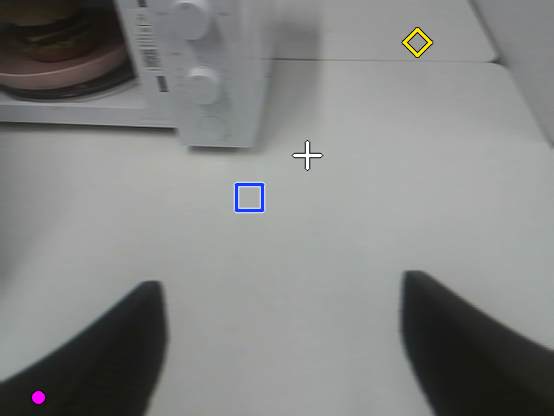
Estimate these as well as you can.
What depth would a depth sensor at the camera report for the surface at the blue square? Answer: 495mm.
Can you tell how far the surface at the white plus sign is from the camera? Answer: 543mm.
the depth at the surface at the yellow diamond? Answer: 732mm.
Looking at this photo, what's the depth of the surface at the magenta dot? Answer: 66mm.
